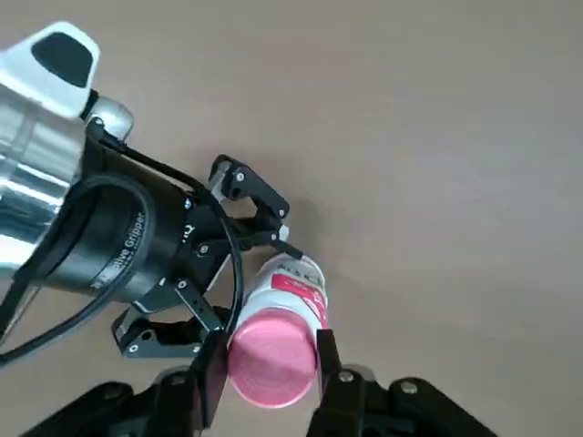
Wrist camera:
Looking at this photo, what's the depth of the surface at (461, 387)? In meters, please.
Around 0.352 m.
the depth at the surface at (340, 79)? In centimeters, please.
Looks like 33.7 cm.
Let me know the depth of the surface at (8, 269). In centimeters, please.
It's 13.5 cm away.
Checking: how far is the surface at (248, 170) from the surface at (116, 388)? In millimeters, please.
About 147 mm.
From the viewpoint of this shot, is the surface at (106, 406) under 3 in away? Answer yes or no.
No
